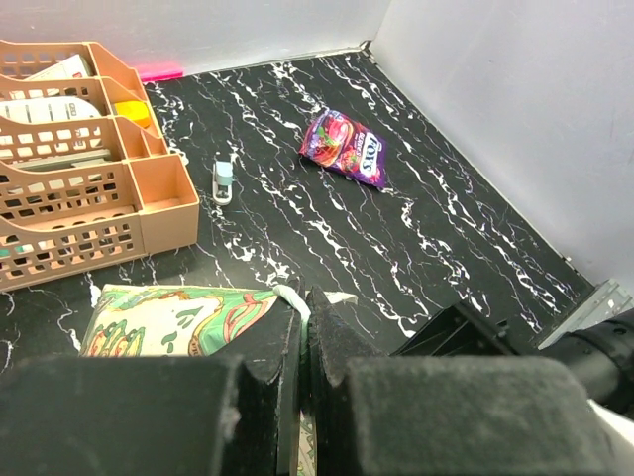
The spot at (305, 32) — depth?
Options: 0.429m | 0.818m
0.818m
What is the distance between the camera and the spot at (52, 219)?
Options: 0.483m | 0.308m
0.483m
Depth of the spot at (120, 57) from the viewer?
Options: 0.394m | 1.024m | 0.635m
0.635m
